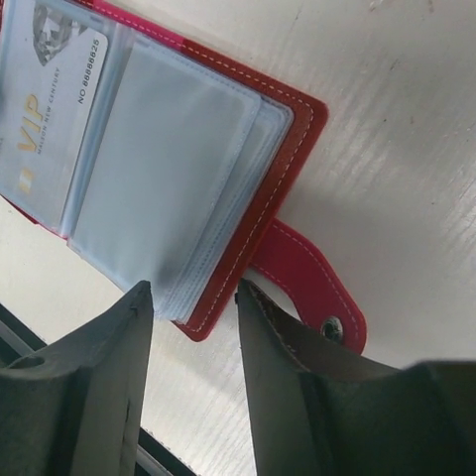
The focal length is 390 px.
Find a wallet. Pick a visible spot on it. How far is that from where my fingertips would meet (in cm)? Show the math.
Where the fingertips would meet: pixel (195, 289), depth ≈ 14.9 cm
Wallet: pixel (157, 153), depth ≈ 14.4 cm
Ahead = object depth − fingertip depth = 14.4 − 14.9 = -0.5 cm
Right of the fingertips ≈ -1.4 cm
Down from the fingertips ≈ -5.1 cm
Distance = √(ahead² + right² + down²) = √((-0.5)² + (-1.4)² + (-5.1)²) = 5.3 cm
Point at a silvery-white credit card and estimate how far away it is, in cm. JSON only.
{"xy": [50, 57], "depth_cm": 16.1}
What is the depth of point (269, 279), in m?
0.140
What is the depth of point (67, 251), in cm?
19.6
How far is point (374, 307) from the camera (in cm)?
13.0
